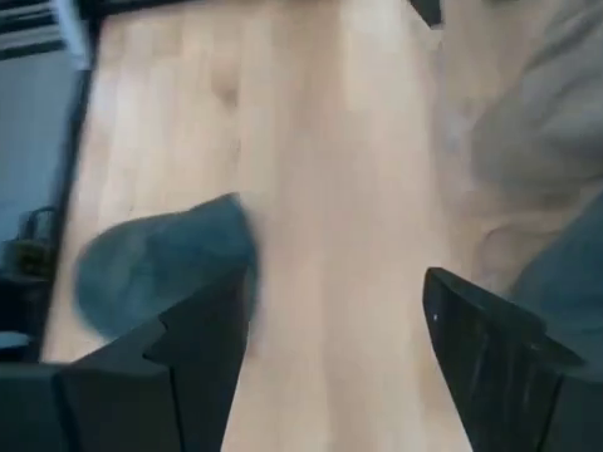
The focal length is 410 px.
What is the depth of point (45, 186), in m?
0.584
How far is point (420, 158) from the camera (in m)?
0.486
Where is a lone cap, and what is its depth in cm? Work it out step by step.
Position in the image: (170, 263)
Edge pixels: (75, 285), (256, 249)
Size in pixels = sqrt((256 - 75)^2 + (285 - 249)^2) = 185 px
Physical size: about 20.9 cm
Depth = focal length * physical size / size in pixels = 410 * 20.9 / 185 = 46.3 cm
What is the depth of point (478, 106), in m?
0.496
